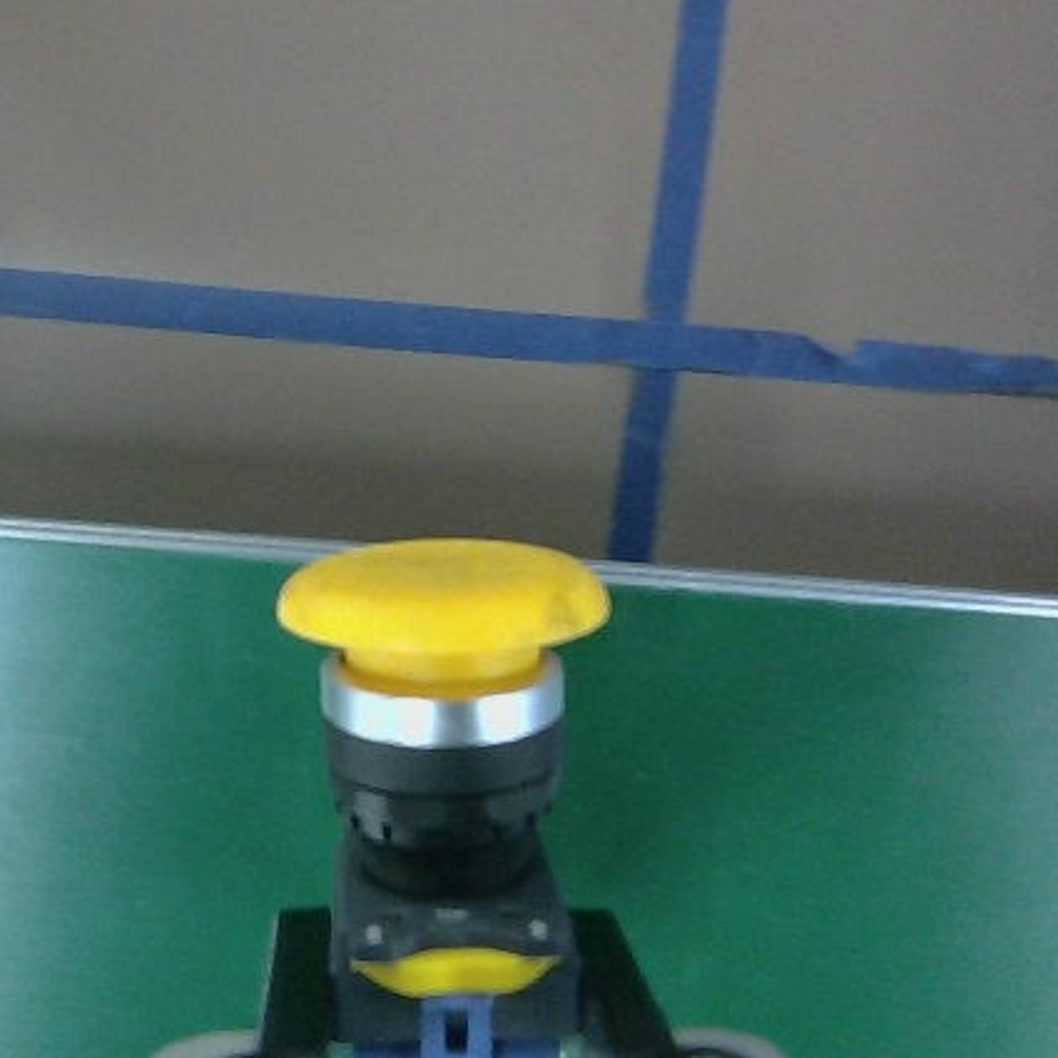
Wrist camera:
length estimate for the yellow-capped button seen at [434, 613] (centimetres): 4.1
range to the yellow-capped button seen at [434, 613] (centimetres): 13.7
